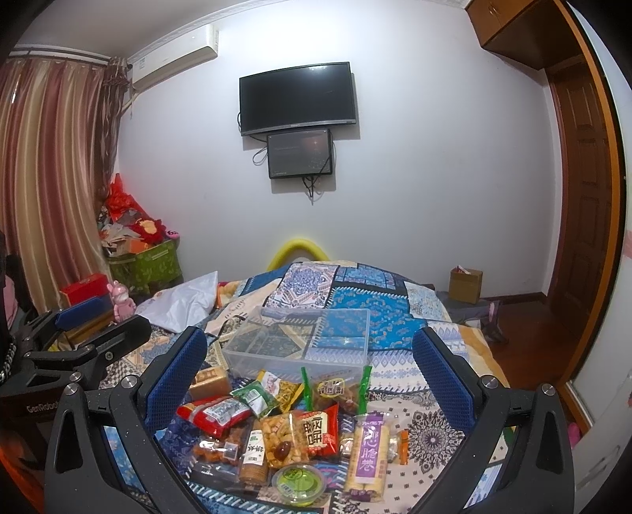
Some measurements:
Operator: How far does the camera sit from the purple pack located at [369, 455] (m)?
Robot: About 0.211 m.
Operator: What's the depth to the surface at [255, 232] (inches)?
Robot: 64.0 in or so.
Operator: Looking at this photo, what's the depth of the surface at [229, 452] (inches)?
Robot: Roughly 9.1 in.
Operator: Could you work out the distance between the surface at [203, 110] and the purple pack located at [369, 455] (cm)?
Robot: Roughly 195.3 cm in a straight line.
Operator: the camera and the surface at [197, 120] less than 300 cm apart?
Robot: Yes
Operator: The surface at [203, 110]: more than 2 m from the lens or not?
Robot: No
